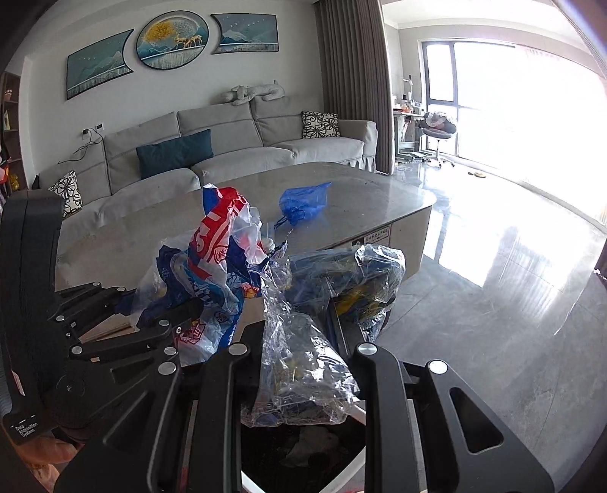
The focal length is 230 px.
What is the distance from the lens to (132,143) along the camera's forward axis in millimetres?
1480

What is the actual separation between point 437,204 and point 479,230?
1.480 ft

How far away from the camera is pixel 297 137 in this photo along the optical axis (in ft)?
7.180

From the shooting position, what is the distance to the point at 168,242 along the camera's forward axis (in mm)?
156

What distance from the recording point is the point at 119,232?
0.599 metres

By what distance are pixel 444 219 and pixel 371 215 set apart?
121.3cm

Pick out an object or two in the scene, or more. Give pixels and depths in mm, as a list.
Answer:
- table (360, 197): 619 mm

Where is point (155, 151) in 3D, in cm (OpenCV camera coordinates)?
(-117.4, -78.3, 148.0)

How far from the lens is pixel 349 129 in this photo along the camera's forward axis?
83.20 inches

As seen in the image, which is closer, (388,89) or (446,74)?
(388,89)

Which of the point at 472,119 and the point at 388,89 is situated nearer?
the point at 388,89

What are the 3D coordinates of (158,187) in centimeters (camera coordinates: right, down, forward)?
(-93.2, -39.6, 126.8)

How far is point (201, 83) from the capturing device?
1.762 metres

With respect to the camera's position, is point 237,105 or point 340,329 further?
point 237,105

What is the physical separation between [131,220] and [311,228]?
67.8 centimetres

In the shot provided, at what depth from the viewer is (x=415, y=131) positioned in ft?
10.663

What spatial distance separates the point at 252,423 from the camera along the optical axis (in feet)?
0.217

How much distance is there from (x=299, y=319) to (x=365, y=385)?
42mm
